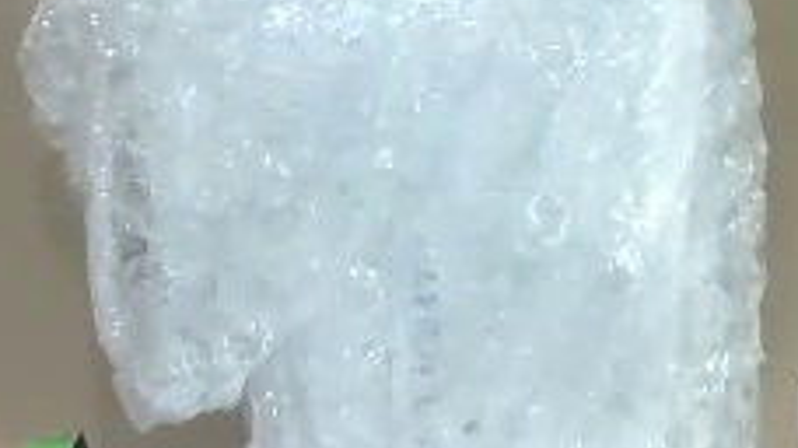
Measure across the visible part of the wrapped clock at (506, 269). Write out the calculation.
Physical span ≈ 8.3 cm
Opposite edges: (89, 269), (764, 269)
Apparent span = 764 - 89 = 675 px
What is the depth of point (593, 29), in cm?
13.5
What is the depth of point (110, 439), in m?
0.226
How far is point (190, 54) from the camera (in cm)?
13.6
